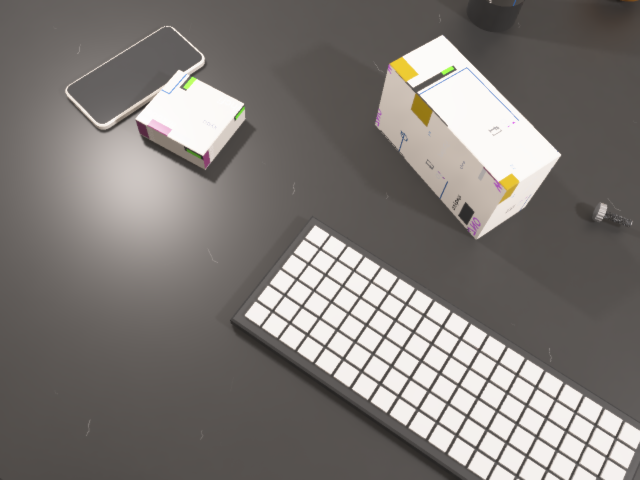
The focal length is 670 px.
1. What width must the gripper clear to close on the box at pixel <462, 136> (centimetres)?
11.3
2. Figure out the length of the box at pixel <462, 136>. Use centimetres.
19.0
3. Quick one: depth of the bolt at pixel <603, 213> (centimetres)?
66.7
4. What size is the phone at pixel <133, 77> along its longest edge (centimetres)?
14.0
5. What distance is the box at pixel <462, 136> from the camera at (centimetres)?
59.9
